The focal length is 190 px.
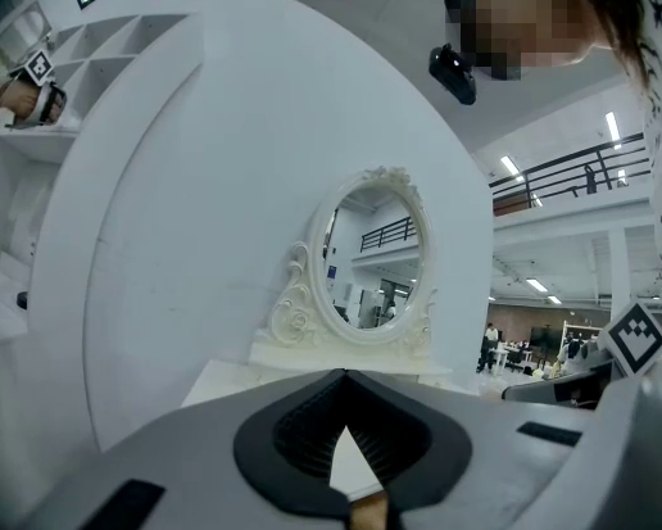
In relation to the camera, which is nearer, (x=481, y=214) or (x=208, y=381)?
(x=208, y=381)

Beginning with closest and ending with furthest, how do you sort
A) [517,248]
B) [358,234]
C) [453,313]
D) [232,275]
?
[232,275]
[358,234]
[453,313]
[517,248]

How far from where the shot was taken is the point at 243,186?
23.39 inches

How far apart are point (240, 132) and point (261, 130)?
7.4 centimetres

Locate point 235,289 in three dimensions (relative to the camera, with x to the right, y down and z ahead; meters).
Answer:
(-0.295, 0.073, 0.568)

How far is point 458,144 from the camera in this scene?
102.2 centimetres

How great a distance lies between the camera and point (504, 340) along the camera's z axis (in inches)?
181.70

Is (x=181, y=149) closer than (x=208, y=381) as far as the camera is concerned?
No

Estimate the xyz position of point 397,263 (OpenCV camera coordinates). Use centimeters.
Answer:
(27.1, -0.7, 76.8)

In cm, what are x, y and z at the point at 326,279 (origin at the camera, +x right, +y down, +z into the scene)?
(-1.5, 4.7, 64.8)

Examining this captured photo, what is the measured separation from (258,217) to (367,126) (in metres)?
0.63

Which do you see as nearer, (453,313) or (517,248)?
(453,313)

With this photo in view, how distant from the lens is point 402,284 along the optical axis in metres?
0.77

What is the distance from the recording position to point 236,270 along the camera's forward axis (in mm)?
573

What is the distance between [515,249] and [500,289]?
322.0 cm

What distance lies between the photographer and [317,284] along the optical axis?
23.65 inches

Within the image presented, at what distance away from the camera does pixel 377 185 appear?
71.9 cm

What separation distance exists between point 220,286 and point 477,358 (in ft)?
4.57

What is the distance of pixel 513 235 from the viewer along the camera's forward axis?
89.15 inches

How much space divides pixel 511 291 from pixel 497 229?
3774 millimetres

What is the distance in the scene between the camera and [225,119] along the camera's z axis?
583 millimetres

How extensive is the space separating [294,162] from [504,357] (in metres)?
6.73

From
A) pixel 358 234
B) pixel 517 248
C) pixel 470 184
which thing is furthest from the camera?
pixel 517 248
